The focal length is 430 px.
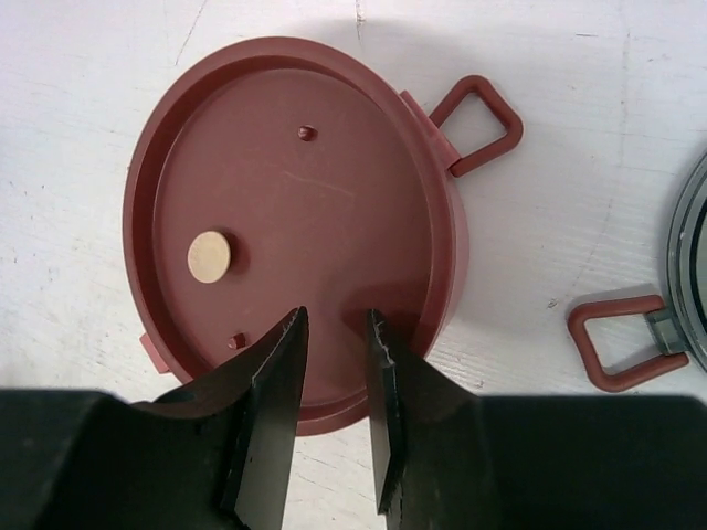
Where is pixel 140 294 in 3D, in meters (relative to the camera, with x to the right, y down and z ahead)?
(-0.096, 0.010, 0.193)

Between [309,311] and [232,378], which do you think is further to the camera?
[309,311]

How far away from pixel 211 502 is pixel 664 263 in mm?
189

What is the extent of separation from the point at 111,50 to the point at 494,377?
307mm

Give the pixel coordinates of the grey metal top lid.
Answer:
(693, 277)

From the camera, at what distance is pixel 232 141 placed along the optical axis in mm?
172

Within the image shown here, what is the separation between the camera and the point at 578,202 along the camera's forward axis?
0.185 meters

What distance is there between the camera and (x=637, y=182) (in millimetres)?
176

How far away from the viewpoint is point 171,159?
0.188 metres

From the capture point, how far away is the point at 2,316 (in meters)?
0.345

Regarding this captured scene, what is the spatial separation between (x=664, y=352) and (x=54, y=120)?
0.389 meters

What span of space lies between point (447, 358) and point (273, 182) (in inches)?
4.63

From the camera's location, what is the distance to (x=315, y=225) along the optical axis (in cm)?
15.9

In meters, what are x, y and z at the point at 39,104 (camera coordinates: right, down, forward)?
(-0.228, -0.121, 0.309)

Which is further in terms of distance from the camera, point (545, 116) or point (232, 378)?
point (545, 116)

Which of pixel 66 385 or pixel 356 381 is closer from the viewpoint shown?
pixel 356 381

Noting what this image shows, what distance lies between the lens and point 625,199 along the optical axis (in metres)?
0.178

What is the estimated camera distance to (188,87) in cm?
17.1
